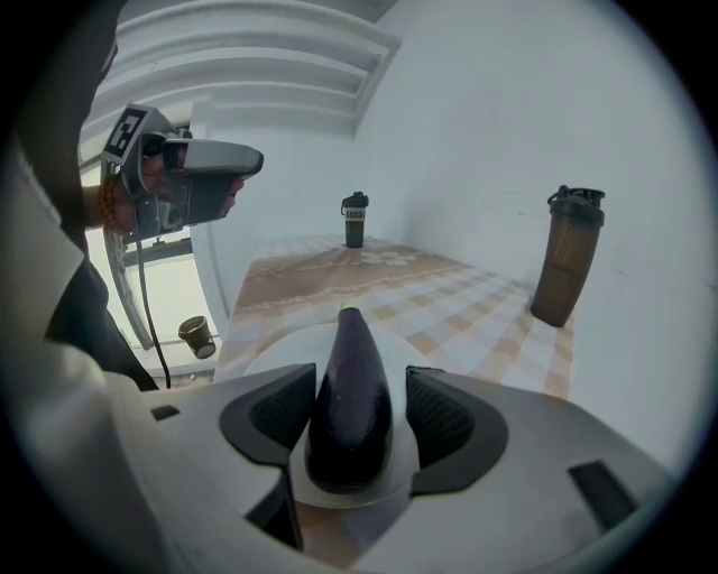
[request] Estimate how far from the lens the white plate @ (276, 357) is.
a. 7.1 cm b. 28.6 cm c. 14.3 cm
[reply] c
[request] What's the as-the-crow-flies distance from the dark purple eggplant @ (350, 386) to the spot at (221, 179)?
a. 5.5 cm b. 11.3 cm c. 23.2 cm
[reply] c
[request] Tell which is farther away: the spot at (487, 246) or the dark purple eggplant @ (350, 386).
a. the dark purple eggplant @ (350, 386) b. the spot at (487, 246)
[reply] b
[request] Give me the depth of the spot at (394, 147).
a. 67.5 cm b. 12.9 cm c. 38.9 cm d. 22.4 cm
[reply] a
[request] Estimate the distance from the camera to the spot at (245, 296).
a. 27.0 cm b. 46.7 cm
[reply] a
